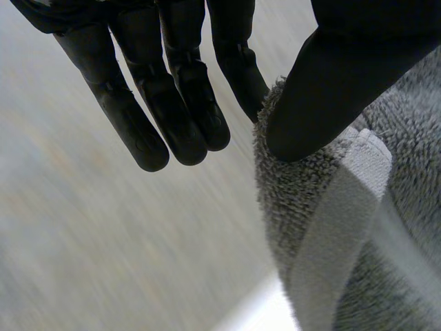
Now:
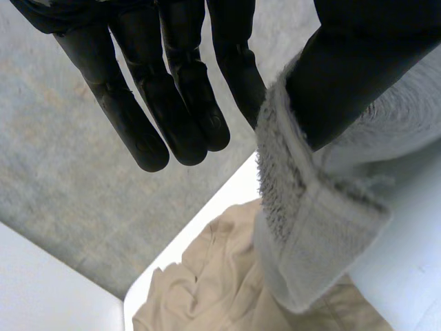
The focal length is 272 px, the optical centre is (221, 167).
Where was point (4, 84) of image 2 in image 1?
[0, 134]
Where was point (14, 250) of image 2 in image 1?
out of view
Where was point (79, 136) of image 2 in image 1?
[75, 207]
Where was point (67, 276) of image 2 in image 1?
out of view
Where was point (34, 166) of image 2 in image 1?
[5, 241]
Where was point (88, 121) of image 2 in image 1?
[90, 189]
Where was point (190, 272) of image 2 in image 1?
out of view
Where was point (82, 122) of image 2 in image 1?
[82, 189]
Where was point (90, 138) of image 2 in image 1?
[88, 211]
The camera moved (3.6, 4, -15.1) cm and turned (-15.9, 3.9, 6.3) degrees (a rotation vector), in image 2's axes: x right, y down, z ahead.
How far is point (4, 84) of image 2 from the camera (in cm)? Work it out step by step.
Match in image 1: (0, 134)
Lens distortion: small
Without the rotation = (0, 134) rotated by (15.9, -3.9, -6.3) degrees = (-56, 78)
Shift in x = -56 − 4 = -60 px
Pixels from centre = -56 − 221 = -277 px
Depth = (focal length × move right − pixels from centre × move ahead) / shift = (272 × 3.6 − (-277) × (-15.1)) / (-60) = (979.2 − 4182.7) / (-60) = -3203.5 / (-60) = 53.4 cm
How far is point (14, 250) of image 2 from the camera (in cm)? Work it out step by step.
Match in image 1: out of view, so can't triangulate
Estimated depth ≈ 52.6 cm
